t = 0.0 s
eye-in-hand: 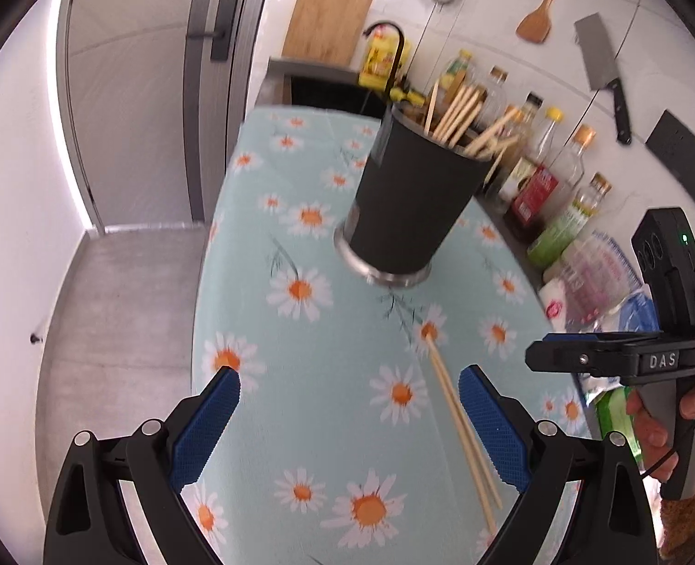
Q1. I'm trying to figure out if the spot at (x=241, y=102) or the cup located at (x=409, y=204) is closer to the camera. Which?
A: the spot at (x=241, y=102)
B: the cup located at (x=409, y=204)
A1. B: the cup located at (x=409, y=204)

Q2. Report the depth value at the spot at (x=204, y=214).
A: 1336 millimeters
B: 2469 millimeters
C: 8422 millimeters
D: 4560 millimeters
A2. A: 1336 millimeters

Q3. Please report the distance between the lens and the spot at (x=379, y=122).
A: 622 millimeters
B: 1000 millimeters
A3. A: 622 millimeters

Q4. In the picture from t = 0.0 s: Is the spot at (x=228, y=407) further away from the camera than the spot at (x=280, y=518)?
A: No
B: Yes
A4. A: No

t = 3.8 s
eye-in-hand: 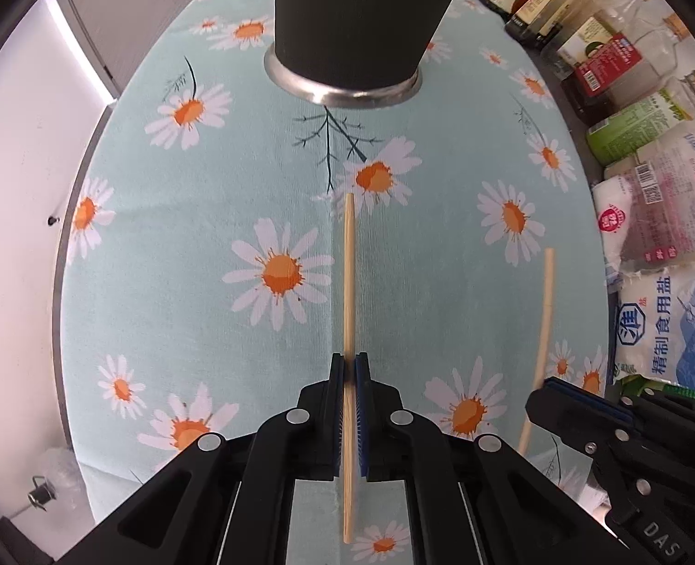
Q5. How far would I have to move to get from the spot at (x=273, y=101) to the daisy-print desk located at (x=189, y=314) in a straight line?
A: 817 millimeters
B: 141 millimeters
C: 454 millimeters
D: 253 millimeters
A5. B: 141 millimeters

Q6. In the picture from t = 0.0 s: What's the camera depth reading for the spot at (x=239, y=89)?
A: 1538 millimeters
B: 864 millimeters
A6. B: 864 millimeters

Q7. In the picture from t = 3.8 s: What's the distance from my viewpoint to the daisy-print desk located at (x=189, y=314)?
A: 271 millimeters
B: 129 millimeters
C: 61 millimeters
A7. B: 129 millimeters

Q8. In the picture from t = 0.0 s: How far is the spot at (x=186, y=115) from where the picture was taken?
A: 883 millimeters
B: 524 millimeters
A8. A: 883 millimeters

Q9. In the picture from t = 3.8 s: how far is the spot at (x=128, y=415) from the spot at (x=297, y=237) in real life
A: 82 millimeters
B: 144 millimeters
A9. B: 144 millimeters

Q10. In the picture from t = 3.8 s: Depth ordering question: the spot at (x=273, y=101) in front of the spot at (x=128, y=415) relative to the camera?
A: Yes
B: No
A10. B: No

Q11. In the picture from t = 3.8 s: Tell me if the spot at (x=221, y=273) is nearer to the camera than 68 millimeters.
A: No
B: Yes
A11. A: No

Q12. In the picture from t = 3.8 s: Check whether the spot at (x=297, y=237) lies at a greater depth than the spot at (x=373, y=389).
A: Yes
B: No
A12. A: Yes

